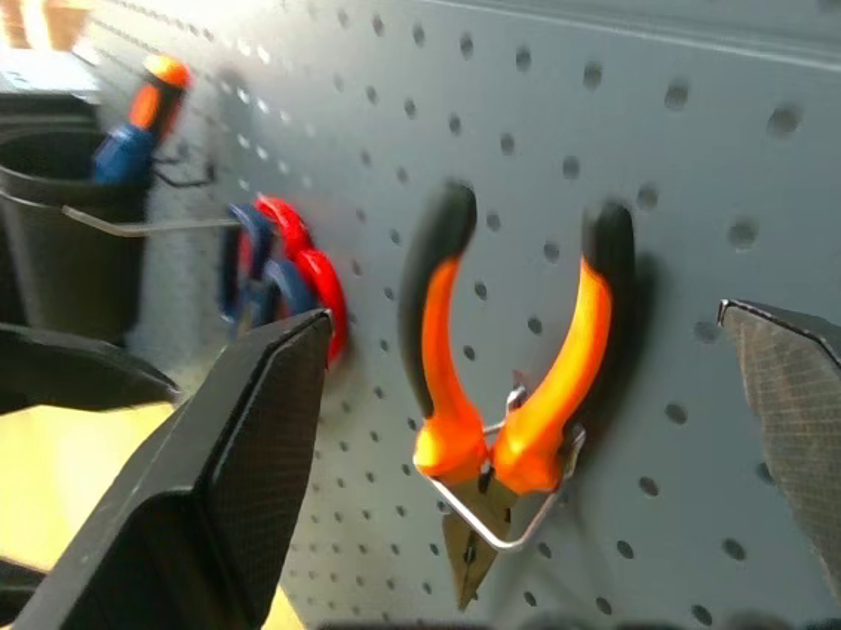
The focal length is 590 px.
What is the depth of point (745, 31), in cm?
12.3
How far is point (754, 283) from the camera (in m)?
0.13
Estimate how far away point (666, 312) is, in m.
0.15
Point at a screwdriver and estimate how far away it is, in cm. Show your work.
Pixel: (123, 156)
Endpoints: (112, 183), (174, 60)
Apparent size = sqrt((174 - 112)**2 + (183 - 60)**2) = 138 px
Physical size ~ 8.1 cm
Distance from the camera = focal length * physical size / apparent size = 590 * 8.1 / 138 = 34.6 cm
